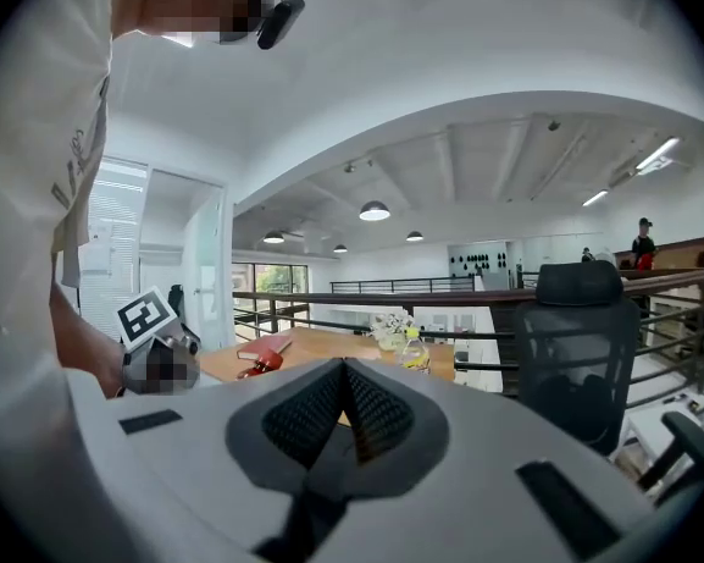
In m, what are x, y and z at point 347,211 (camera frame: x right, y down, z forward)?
(-0.140, -2.052, 5.203)

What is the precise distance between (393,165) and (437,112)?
2.988 m

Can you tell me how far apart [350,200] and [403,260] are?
8.866 ft

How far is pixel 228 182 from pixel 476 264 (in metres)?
6.825

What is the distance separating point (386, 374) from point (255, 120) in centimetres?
323.1

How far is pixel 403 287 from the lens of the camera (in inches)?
243.48

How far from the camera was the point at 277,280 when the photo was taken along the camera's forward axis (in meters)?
6.060

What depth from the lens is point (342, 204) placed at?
4765 mm

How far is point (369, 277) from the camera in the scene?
265.89 inches

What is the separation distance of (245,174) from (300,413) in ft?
8.930

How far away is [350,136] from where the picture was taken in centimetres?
111.8

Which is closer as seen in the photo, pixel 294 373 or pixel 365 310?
pixel 294 373

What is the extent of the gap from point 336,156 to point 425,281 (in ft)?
17.459

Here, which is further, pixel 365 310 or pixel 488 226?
pixel 365 310

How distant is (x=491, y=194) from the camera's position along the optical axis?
4037mm

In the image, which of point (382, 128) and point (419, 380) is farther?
point (382, 128)

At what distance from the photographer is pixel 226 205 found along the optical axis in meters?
1.863

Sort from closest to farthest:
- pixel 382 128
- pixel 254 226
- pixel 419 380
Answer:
pixel 419 380 → pixel 382 128 → pixel 254 226

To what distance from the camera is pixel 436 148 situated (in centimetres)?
285.2

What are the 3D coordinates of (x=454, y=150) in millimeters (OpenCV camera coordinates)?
(2014, -2504, 2831)

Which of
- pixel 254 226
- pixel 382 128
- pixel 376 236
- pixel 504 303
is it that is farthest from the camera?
pixel 376 236

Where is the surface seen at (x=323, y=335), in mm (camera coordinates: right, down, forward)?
(-166, 322, 1076)

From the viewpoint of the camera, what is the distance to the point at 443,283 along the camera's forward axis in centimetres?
565.5
